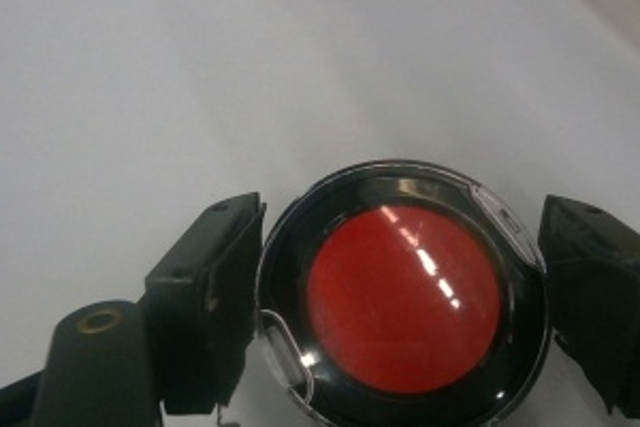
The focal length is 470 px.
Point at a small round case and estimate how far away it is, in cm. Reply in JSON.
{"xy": [404, 304], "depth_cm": 7.9}
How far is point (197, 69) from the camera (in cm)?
16.4
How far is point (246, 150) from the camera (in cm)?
14.8
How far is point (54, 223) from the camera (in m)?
0.14
